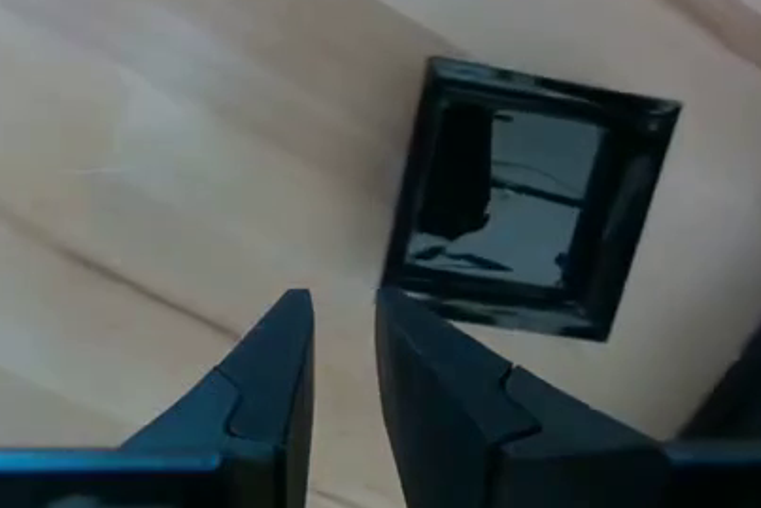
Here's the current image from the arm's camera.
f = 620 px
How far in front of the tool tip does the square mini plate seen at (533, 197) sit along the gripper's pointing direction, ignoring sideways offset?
4.7 centimeters
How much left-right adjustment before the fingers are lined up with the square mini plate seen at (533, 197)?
right 4.7 centimeters
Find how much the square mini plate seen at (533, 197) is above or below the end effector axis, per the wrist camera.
up 0.8 centimeters
